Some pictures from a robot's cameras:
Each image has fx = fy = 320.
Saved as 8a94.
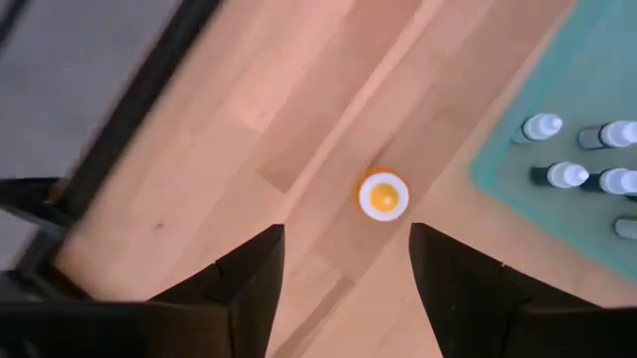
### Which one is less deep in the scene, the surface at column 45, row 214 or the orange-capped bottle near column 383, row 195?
orange-capped bottle near column 383, row 195

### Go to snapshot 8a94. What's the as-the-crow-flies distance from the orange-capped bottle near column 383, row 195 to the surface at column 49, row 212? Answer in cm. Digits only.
30

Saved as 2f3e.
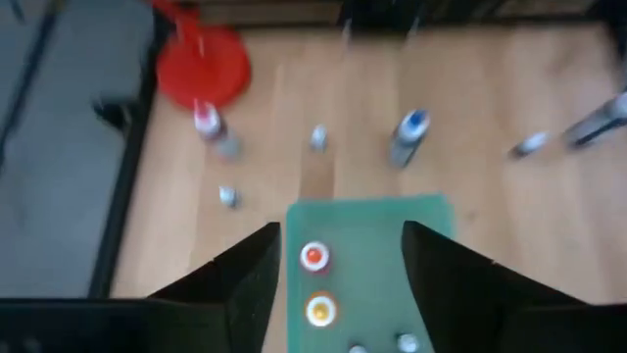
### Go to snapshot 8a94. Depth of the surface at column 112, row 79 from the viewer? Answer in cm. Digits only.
28

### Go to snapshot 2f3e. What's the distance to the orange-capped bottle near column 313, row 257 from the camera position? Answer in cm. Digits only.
37

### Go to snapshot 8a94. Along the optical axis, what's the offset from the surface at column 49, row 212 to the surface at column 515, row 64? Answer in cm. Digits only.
-4

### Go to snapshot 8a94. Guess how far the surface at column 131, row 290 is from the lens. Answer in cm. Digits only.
30

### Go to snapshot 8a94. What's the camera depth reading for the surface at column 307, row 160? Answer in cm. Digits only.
28

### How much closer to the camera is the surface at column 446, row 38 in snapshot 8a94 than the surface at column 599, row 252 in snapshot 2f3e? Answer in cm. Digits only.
11

